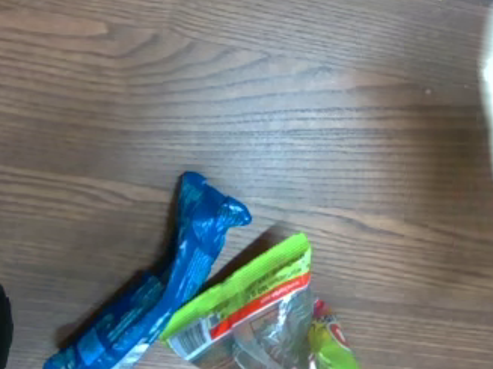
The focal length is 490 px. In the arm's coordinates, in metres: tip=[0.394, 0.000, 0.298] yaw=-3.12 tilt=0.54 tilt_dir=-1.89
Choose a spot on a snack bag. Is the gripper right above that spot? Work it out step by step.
Snack bag: pixel (254, 332)
Going straight down, the gripper lands at: (189, 200)
Error right in the image ≈ 0.045 m
Error up in the image ≈ -0.091 m
Image right, in the arm's axes = (cos(yaw), sin(yaw)) = (cos(-3.12), sin(-3.12)) = (-1.000, -0.022)
Image up, in the arm's axes = (-sin(yaw), cos(yaw)) = (0.022, -1.000)
Move = error right * image right + error up * image up = 0.045 * (-1.000, -0.022) + (-0.091) * (0.022, -1.000) = (-0.047, 0.090) m
New position = tip + move = (0.394, 0.000) + (-0.047, 0.090) = (0.347, 0.090) m
Length of the move = sqrt((-0.047)^2 + 0.090^2) = 0.102 m
Lined up (within 0.02 m)? 0.102 >= 0.02, so no
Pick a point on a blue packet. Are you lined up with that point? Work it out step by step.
Blue packet: pixel (103, 353)
Going straight down, the gripper lands at: (189, 200)
Error right in the image ≈ -0.059 m
Error up in the image ≈ -0.106 m
Image right, in the arm's axes = (cos(yaw), sin(yaw)) = (cos(-3.12), sin(-3.12)) = (-1.000, -0.022)
Image up, in the arm's axes = (-sin(yaw), cos(yaw)) = (0.022, -1.000)
Move = error right * image right + error up * image up = -0.059 * (-1.000, -0.022) + (-0.106) * (0.022, -1.000) = (0.057, 0.107) m
New position = tip + move = (0.394, 0.000) + (0.057, 0.107) = (0.451, 0.107) m
Length of the move = sqrt(0.057^2 + 0.107^2) = 0.121 m
Lined up (within 0.02 m)? 0.121 >= 0.02, so no
